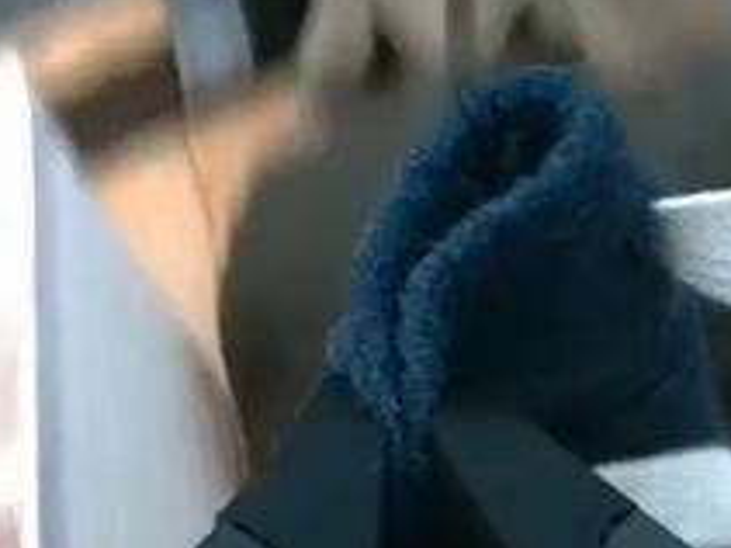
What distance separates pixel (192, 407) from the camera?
512 mm
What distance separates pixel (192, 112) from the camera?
744 mm
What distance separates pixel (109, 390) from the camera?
411 mm
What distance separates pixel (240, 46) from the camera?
751 mm
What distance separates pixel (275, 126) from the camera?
709 mm
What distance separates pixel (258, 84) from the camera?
736 mm
